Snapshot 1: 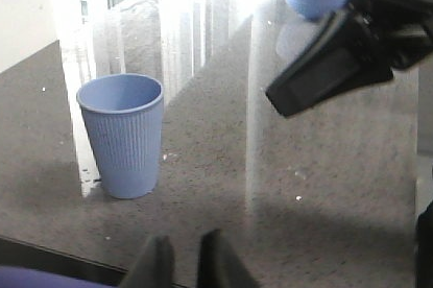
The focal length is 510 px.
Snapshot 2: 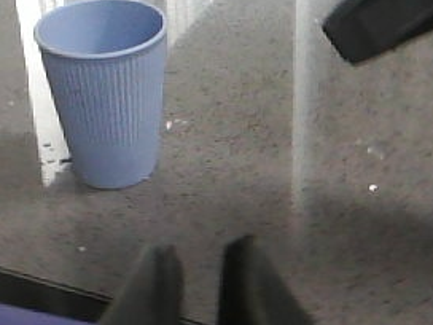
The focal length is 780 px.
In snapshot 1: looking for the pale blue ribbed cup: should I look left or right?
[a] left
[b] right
a
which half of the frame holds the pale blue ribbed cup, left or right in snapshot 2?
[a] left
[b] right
a
